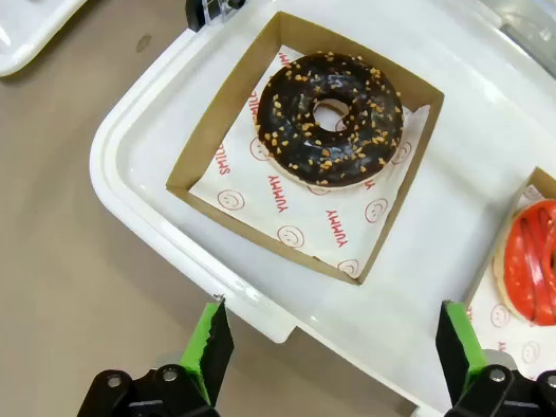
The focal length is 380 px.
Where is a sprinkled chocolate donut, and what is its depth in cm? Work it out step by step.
Position in the image: (340, 159)
Opposite edges: (281, 69), (380, 168)
Span in the image = √((380 - 281)² + (168 - 69)²) = 140 px
Actual span ≈ 8.8 cm
Distance = focal length · actual span / span in the image = 380 · 8.8 / 140 = 23.9 cm
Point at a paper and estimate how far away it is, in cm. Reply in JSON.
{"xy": [333, 225], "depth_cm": 24.5}
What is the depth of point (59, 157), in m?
0.236
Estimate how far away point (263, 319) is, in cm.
21.4
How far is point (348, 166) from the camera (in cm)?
22.0
